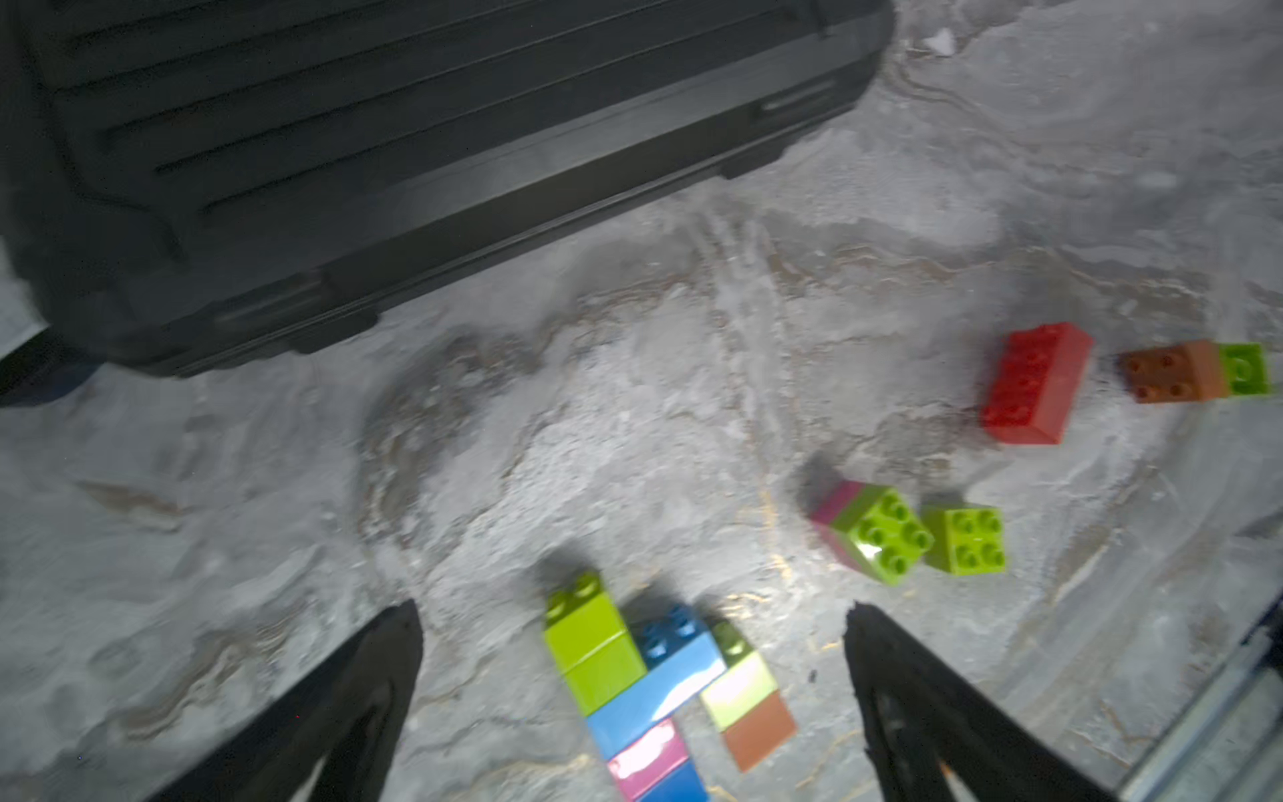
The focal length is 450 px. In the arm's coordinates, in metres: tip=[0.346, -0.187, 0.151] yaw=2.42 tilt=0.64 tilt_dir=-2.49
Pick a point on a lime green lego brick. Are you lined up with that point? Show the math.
Lime green lego brick: pixel (737, 692)
Where the gripper would land if it went straight down: (593, 529)
Offset right in the picture: about 0.065 m
Offset up in the picture: about -0.064 m
Picture right, in the arm's axes = (cos(yaw), sin(yaw)) = (cos(2.42), sin(2.42)) = (-0.751, 0.661)
Picture up, in the arm's axes = (-sin(yaw), cos(yaw)) = (-0.661, -0.751)
Move = offset right * picture right + offset up * picture up = 0.065 * (-0.751, 0.661) + (-0.064) * (-0.661, -0.751) = (-0.007, 0.091) m
Target = tip + move = (0.346, -0.187) + (-0.007, 0.091) = (0.339, -0.096) m
Length of the move = sqrt((-0.007)^2 + 0.091^2) = 0.091 m
Lined up (within 0.02 m)? 0.091 >= 0.02, so no
